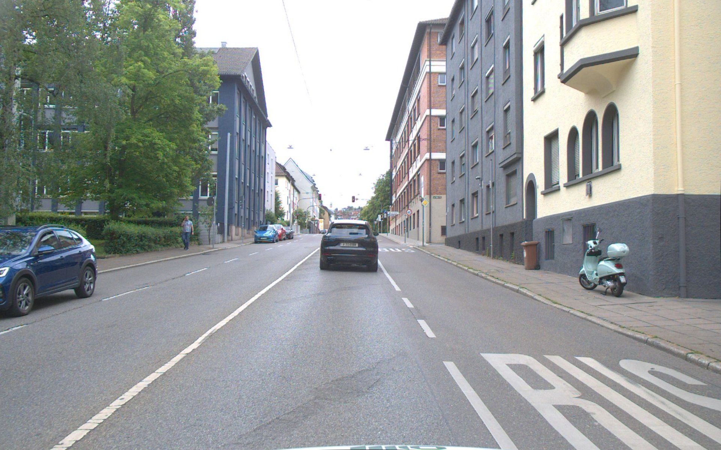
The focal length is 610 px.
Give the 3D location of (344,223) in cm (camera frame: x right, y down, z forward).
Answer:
(-74, 7, 2002)

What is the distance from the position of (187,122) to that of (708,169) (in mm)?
27805

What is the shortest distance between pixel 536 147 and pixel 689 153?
8.60 meters

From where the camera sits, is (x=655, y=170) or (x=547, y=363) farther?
(x=655, y=170)

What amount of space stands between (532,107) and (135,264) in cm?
1606

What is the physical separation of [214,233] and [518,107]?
35.2m

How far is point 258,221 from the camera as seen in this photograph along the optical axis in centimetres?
6499

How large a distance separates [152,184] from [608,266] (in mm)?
25776

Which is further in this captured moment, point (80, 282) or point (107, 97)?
point (107, 97)

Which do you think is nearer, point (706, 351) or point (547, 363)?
point (547, 363)

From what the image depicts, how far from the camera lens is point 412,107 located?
6543cm

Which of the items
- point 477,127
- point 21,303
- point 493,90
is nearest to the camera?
point 21,303

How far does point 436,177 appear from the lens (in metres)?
53.3

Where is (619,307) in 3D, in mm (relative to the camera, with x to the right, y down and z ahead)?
(4924, 1598, 11817)

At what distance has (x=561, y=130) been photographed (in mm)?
19020

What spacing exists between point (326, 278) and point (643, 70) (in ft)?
31.8

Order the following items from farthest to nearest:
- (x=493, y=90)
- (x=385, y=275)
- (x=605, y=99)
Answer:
1. (x=493, y=90)
2. (x=385, y=275)
3. (x=605, y=99)

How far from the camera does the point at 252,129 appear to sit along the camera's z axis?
204 feet

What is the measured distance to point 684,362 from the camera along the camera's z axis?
291 inches

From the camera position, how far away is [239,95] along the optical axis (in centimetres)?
5585

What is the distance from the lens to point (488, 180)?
29.3m

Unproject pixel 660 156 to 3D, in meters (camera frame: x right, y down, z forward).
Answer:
(6.37, -1.34, 13.13)

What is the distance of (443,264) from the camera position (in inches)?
1006
